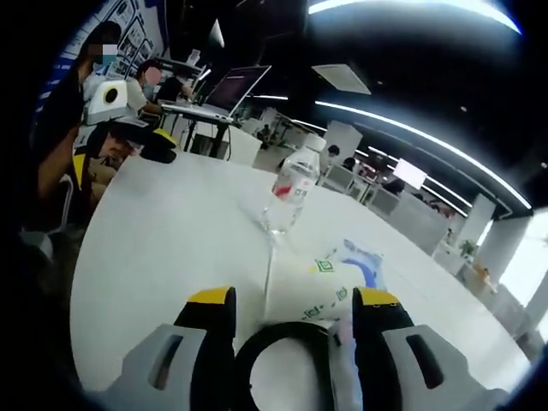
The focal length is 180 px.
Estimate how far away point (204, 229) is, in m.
0.24
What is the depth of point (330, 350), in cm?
11.9
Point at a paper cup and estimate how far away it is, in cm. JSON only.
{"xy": [306, 288], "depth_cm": 13.3}
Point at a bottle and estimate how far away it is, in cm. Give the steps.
Pixel: (300, 173)
Edge pixels: (277, 176), (308, 191)
Span in pixels = sqrt((308 - 277)^2 + (191 - 176)^2) = 34 px
Physical span ≈ 5.4 cm
Depth = focal length * physical span / span in pixels = 180 * 5.4 / 34 = 28.6 cm
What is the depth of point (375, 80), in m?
2.62
